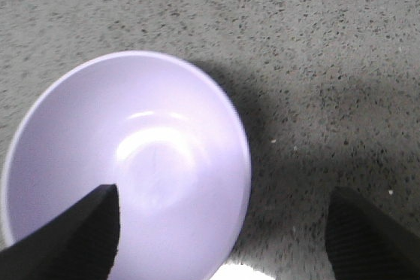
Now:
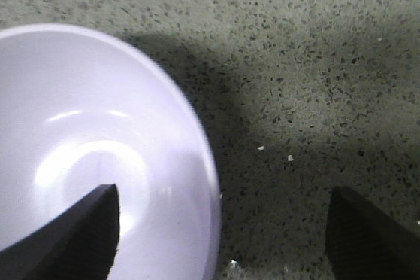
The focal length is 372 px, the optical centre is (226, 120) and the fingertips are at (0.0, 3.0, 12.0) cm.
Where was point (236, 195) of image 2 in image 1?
[256, 176]
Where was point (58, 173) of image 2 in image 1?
[126, 156]
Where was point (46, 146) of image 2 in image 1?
[119, 137]
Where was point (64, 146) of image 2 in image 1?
[132, 137]
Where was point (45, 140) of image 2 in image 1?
[119, 133]
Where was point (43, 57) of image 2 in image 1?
[123, 75]
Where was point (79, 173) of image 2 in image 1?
[141, 156]
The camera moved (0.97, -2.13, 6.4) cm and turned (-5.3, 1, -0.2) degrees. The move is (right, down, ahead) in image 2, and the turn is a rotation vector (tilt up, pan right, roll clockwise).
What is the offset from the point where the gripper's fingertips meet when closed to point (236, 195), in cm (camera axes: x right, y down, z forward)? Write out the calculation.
In image 1: (256, 176)
Lens distortion: small
Corrected for the turn = (256, 176) rotated by (5.3, -1, 0.2) degrees = (249, 141)
Disparity in y = 141 - 195 = -54 px
Pixels from centre = 141 - 120 = 21 px
Depth = (focal length × move down - pixels from centre × move ahead) / disparity = (372 × (-2.13) - 21 × 6.4) / (-54) = (-792.36 - 134.4) / (-54) = -926.76 / (-54) = 17.2 cm
Right of the camera = (x - centre x) × depth / focal length = (236 - 226) × 17.2 / 372 = 0.5 cm
Down from the camera = (y - centre y) × depth / focal length = (195 - 120) × 17.2 / 372 = 3.5 cm
Offset = (right, down, depth) - fingertips = (0.5, 3.5, 17.2) - (0.0, 3.0, 12.0) = (0.5, 0.5, 5.2) cm
Between the fingers? no
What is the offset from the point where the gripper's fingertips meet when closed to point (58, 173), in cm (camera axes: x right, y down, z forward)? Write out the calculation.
In image 1: (126, 156)
Lens distortion: small
Corrected for the turn = (126, 156) rotated by (5.3, -1, 0.2) degrees = (119, 121)
Disparity in x = 119 - 58 = 61 px
Pixels from centre = 119 - 226 = -107 px
Depth = (focal length × move right - pixels from centre × move ahead) / disparity = (372 × 0.97 - (-107) × 6.4) / 61 = (360.84 - (-684.8)) / 61 = 1045.64 / 61 = 17.1 cm
Right of the camera = (x - centre x) × depth / focal length = (58 - 226) × 17.1 / 372 = -7.7 cm
Down from the camera = (y - centre y) × depth / focal length = (173 - 120) × 17.1 / 372 = 2.4 cm
Offset = (right, down, depth) - fingertips = (-7.7, 2.4, 17.1) - (0.0, 3.0, 12.0) = (-7.7, -0.6, 5.1) cm
Between the fingers? no
